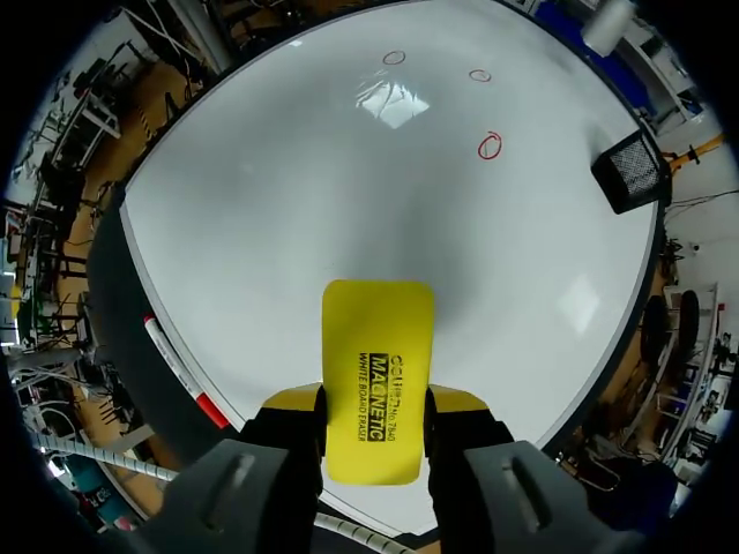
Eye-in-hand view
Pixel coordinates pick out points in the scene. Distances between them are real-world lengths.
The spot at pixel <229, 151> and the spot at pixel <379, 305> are 22 centimetres apart.
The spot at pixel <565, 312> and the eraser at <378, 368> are 20 centimetres apart.
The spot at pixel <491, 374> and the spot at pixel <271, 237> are 21 centimetres apart.
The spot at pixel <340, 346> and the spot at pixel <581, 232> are 26 centimetres apart.
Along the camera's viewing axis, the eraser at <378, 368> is 9 centimetres out.
